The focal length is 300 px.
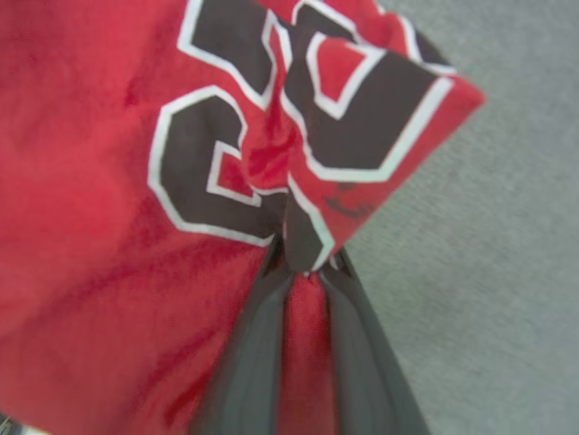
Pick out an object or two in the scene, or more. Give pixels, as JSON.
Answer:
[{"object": "garment", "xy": [67, 180]}]

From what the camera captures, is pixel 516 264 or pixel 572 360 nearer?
pixel 516 264

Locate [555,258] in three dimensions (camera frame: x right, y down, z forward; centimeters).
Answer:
(13.7, 2.1, 14.3)

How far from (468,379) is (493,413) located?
0.113 feet

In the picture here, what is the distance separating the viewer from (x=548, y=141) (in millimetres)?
132

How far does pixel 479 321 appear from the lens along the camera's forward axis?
142mm

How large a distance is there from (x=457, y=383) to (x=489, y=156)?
0.382 feet

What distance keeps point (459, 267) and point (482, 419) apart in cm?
9.8

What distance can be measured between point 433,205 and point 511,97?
0.199ft

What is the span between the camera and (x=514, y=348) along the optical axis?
150 mm

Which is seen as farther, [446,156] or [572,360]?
[572,360]

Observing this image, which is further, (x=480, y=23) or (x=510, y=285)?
(x=510, y=285)

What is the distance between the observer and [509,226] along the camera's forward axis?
0.13 m

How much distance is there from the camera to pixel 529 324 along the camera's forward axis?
14.8cm

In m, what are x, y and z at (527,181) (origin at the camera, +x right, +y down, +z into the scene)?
(0.112, -0.017, 0.132)

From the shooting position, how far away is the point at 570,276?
0.15 meters

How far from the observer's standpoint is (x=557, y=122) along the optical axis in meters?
0.13

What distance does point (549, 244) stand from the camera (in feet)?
0.46
